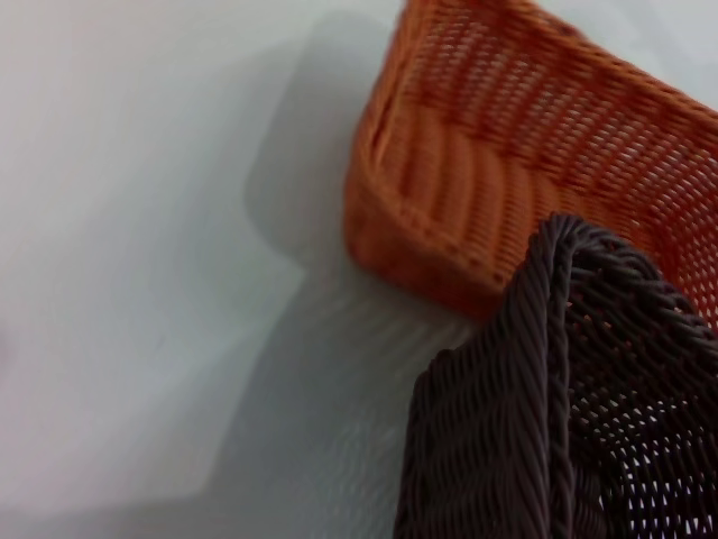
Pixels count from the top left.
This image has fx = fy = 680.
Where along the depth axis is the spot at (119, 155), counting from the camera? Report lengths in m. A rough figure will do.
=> 0.41 m
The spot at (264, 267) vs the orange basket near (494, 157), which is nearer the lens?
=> the spot at (264, 267)
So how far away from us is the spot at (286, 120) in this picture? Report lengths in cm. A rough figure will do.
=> 47 cm
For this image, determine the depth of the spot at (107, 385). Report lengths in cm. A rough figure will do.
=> 35 cm
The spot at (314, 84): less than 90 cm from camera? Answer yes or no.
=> yes
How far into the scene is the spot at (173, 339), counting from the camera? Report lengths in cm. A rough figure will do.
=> 37 cm
